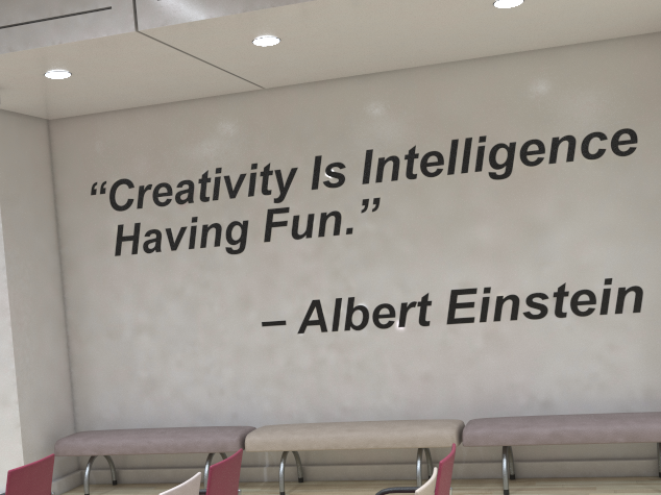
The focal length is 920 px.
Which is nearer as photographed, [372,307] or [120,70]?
[120,70]

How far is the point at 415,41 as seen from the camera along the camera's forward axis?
6.93 meters

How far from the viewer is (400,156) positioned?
7.95 meters

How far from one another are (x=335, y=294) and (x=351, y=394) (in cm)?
89

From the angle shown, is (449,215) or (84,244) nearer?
(449,215)

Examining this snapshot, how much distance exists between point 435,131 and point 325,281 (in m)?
1.61

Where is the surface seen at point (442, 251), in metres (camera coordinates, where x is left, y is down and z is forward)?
(-0.95, 0.04, 7.85)

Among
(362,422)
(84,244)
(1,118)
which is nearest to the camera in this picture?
(362,422)

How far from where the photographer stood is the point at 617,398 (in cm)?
745

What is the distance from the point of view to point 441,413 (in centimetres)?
786

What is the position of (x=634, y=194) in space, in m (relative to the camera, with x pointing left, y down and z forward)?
(-2.43, -0.42, 7.41)

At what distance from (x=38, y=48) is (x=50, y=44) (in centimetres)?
10

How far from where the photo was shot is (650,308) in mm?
7374

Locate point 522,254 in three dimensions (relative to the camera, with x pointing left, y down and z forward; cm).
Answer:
(-159, 6, 766)

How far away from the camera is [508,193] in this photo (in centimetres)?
769

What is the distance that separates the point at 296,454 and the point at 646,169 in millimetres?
3779

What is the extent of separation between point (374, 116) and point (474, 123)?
87 cm

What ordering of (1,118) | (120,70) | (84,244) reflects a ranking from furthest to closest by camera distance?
(84,244)
(1,118)
(120,70)

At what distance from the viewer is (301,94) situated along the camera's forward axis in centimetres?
821

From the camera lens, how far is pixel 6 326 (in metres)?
8.10

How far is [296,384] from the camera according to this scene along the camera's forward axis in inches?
324

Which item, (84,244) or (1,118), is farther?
(84,244)

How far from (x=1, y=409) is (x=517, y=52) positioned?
540 centimetres
